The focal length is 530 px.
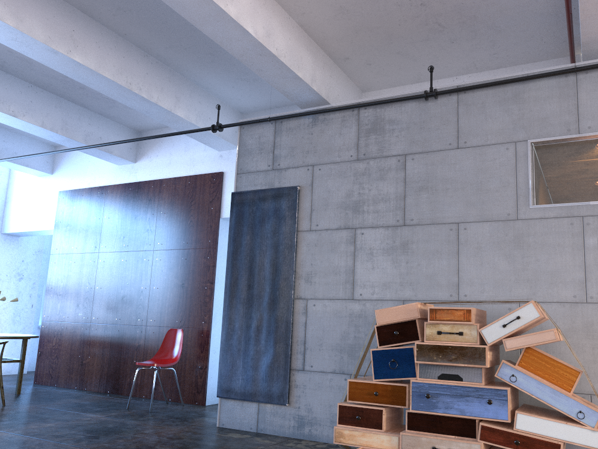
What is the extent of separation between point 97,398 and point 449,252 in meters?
5.25

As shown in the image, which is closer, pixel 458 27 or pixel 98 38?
pixel 458 27

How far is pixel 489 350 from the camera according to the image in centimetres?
371

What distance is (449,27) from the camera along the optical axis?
16.9 feet

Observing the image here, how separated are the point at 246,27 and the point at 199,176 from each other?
3.50 m

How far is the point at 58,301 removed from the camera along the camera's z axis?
866 centimetres

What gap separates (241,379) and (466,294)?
8.01 ft

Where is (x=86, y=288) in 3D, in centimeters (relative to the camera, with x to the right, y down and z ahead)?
(-329, 99, 840)

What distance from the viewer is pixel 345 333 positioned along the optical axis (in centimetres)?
504

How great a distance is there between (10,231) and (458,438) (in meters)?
8.75

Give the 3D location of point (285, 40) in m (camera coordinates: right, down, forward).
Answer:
(-0.13, -1.72, 5.02)

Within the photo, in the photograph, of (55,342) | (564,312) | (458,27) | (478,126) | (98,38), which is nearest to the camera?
(564,312)

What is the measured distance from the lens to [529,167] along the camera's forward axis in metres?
4.49

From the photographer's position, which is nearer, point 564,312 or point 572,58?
point 564,312

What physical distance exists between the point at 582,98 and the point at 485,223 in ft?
4.28

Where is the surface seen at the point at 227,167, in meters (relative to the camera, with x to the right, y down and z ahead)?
(-1.00, -0.80, 7.51)

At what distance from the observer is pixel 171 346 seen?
698cm

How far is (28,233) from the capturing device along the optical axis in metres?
9.67

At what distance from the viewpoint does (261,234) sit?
18.6 feet

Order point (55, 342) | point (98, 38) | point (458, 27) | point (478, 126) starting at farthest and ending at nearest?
1. point (55, 342)
2. point (98, 38)
3. point (458, 27)
4. point (478, 126)

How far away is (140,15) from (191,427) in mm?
4127

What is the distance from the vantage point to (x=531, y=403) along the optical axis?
4139mm
